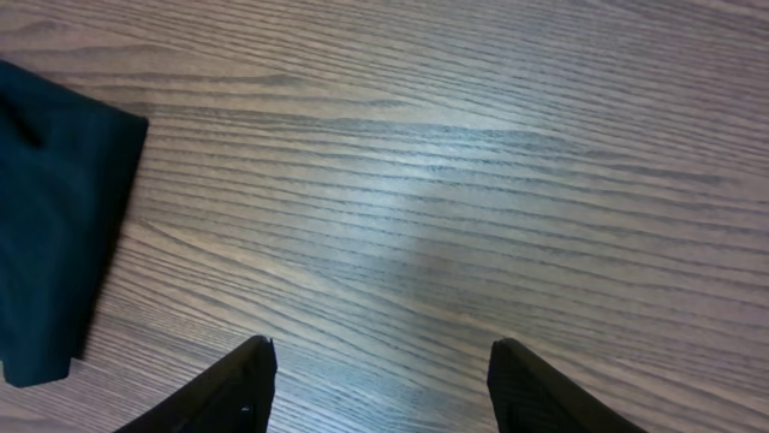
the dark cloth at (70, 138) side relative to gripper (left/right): Left
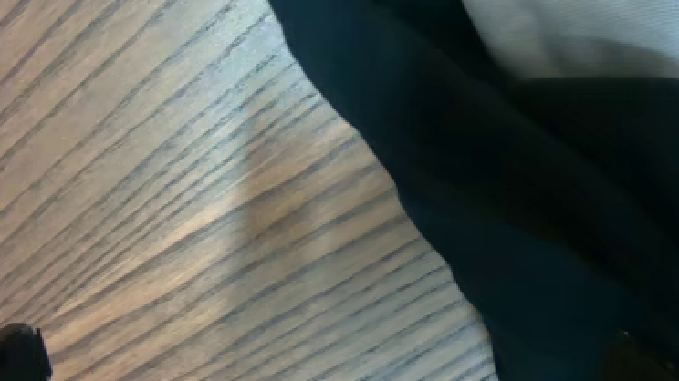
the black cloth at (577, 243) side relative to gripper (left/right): Right
